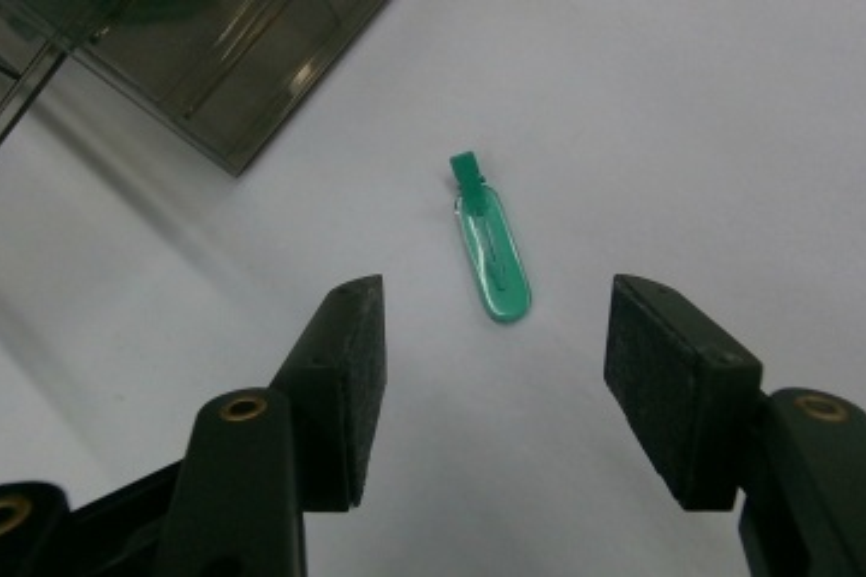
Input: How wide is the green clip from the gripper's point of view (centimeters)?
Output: 1.4 cm.
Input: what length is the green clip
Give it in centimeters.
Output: 5.4 cm.
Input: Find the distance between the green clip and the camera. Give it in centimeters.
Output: 16.2 cm.
